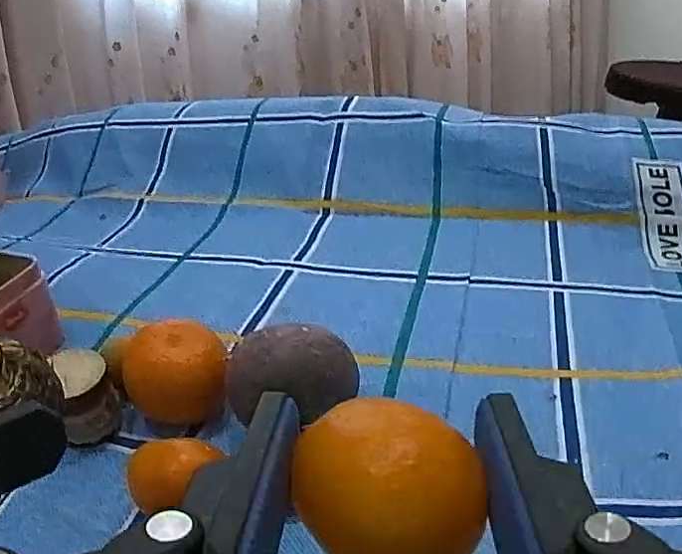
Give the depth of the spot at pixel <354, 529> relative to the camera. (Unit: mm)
The depth is 100 millimetres.

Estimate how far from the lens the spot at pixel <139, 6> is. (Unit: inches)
Roughly 44.1 inches.

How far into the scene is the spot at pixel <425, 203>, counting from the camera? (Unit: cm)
Depth: 41.4 centimetres.

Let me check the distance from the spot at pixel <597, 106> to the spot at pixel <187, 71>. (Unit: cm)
Just about 174.1 centimetres.

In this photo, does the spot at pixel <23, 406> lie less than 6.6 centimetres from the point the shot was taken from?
nope

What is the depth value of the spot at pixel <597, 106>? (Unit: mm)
It's about 2278 millimetres away.

